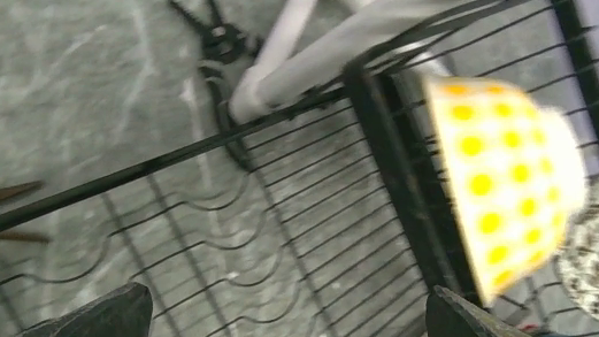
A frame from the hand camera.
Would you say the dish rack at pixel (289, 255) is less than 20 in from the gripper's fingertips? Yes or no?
Yes.
